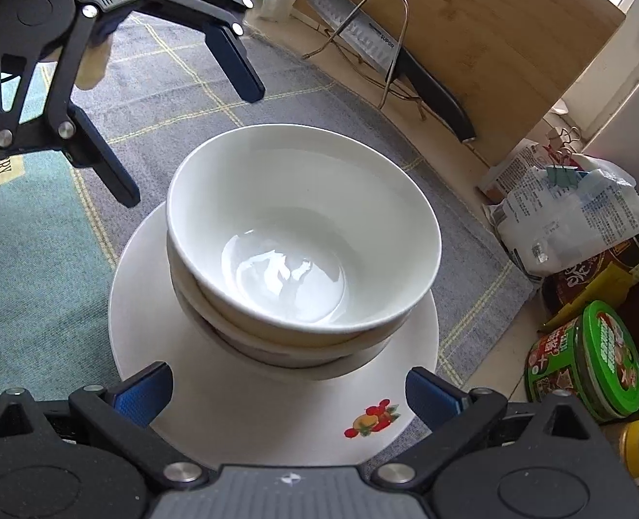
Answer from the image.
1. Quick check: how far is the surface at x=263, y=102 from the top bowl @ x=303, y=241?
About 24.9 cm
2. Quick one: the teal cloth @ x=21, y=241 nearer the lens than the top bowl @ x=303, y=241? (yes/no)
No
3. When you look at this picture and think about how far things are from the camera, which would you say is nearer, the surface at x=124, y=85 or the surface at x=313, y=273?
The surface at x=313, y=273
